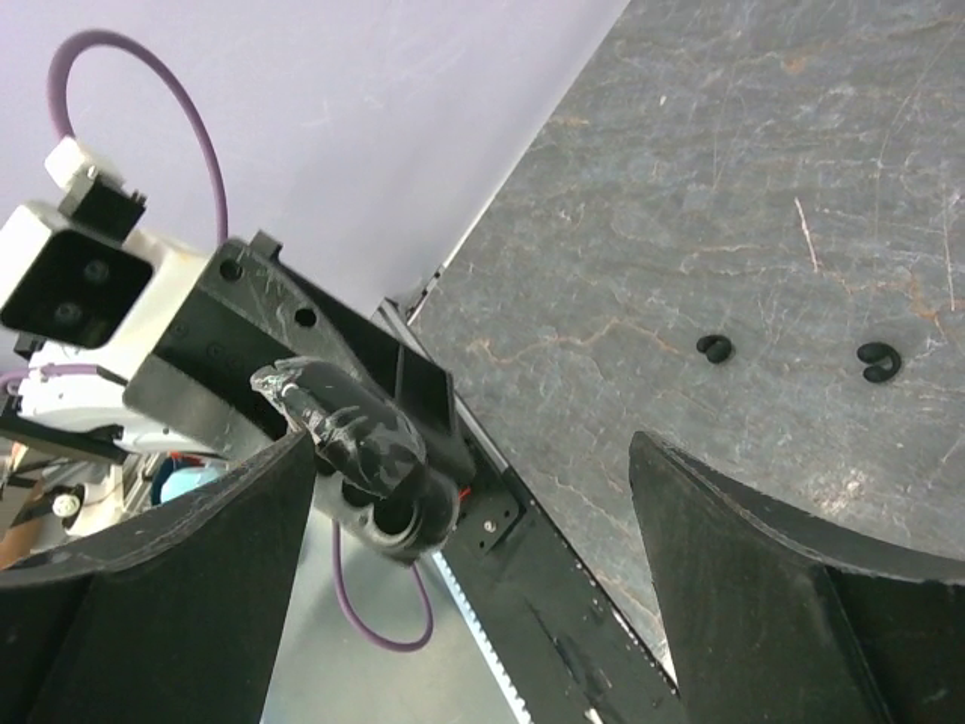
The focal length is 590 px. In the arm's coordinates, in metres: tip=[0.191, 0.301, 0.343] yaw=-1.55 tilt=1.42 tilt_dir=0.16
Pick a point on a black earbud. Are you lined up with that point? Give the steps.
Black earbud: pixel (882, 361)
Where the gripper would land, going straight down: (834, 581)
Error right in the image ≈ 0.065 m
Error up in the image ≈ 0.129 m
Image right, in the arm's axes = (cos(yaw), sin(yaw)) = (cos(-1.55), sin(-1.55)) = (0.021, -1.000)
Image up, in the arm's axes = (-sin(yaw), cos(yaw)) = (1.000, 0.021)
Move = error right * image right + error up * image up = 0.065 * (0.021, -1.000) + 0.129 * (1.000, 0.021) = (0.130, -0.062) m
Target = tip + move = (0.191, 0.301) + (0.130, -0.062) = (0.321, 0.239) m
Length of the move = sqrt(0.130^2 + (-0.062)^2) = 0.144 m
Lined up (within 0.02 m)? 0.144 >= 0.02, so no
